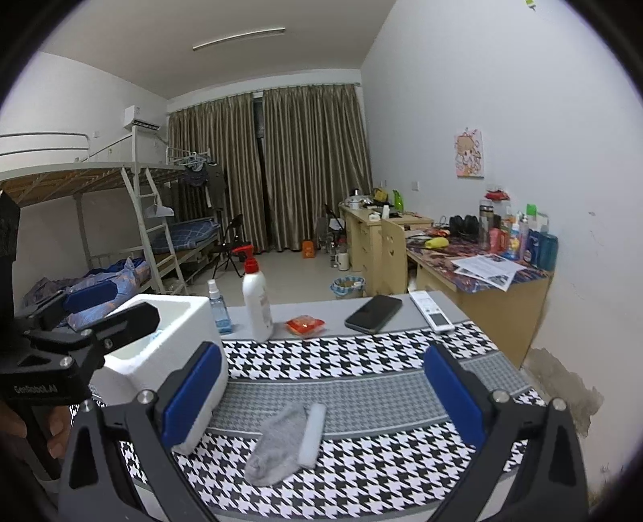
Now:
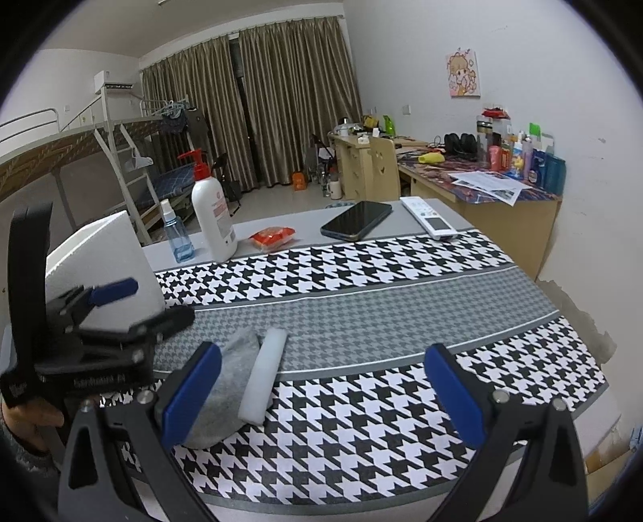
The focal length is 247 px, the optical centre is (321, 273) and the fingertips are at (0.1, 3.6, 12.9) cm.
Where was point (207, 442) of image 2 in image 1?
[269, 481]
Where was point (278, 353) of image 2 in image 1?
[321, 421]
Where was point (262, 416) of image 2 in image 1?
[313, 463]
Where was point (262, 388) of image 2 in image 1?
[312, 444]
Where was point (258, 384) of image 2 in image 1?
[309, 442]
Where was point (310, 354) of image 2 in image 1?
[344, 422]
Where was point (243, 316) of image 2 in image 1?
[288, 392]
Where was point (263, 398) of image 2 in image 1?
[314, 451]
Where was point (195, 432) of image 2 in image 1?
[260, 475]
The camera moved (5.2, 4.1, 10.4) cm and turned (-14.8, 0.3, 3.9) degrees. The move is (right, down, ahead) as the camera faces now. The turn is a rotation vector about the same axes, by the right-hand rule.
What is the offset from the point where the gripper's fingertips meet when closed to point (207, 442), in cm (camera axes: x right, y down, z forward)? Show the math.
Same point in image 1: (269, 481)
Lens distortion: too large to triangulate
Depth by eye: about 15.7 cm
Right of the camera: about -9.8 cm
Down from the camera: about 14.5 cm
Offset = (right, down, depth) - fingertips = (-9.8, 14.5, 15.7) - (0.1, 3.6, 12.9) = (-9.9, 10.9, 2.8) cm
Between the fingers? no
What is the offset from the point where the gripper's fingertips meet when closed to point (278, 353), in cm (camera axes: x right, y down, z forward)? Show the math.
Same point in image 1: (321, 421)
Lens distortion: too large to triangulate
Depth by eye: about 22.8 cm
Right of the camera: about -4.2 cm
Down from the camera: about 7.7 cm
Offset = (right, down, depth) - fingertips = (-4.2, 7.7, 22.8) - (0.1, 3.6, 12.9) = (-4.3, 4.1, 9.9) cm
Between the fingers? no
